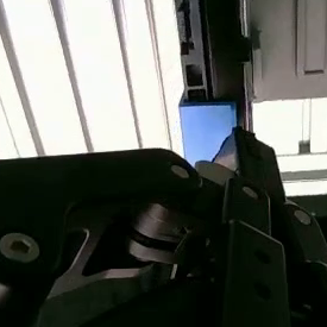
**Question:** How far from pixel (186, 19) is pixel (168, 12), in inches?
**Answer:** around 6 inches

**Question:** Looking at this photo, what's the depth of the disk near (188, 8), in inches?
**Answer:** around 6 inches

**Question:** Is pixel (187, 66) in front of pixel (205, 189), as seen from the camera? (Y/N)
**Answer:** N

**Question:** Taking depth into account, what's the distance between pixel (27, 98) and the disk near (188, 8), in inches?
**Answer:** around 9 inches

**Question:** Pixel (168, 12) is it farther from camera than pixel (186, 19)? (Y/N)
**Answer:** Y

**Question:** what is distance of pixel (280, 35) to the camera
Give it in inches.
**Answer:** around 12 inches

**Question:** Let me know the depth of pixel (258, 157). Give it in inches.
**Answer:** around 6 inches

